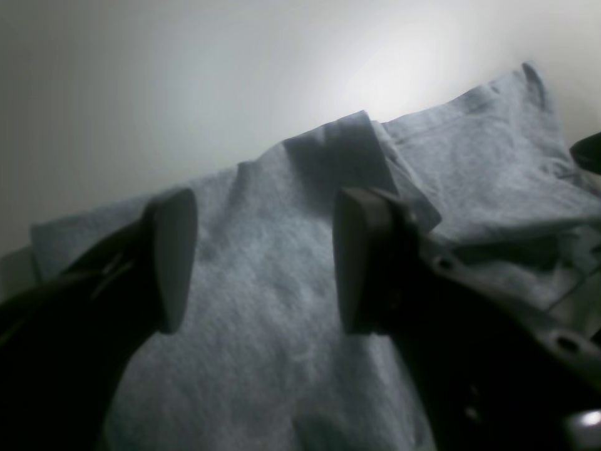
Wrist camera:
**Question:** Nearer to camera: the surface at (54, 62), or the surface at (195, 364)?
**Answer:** The surface at (195, 364).

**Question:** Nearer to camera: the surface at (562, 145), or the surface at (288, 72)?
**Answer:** The surface at (288, 72).

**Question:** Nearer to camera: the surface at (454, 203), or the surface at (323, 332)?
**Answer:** The surface at (323, 332).

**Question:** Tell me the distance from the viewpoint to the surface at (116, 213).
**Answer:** 194 mm.

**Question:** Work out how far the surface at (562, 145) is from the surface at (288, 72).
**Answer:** 288 mm.

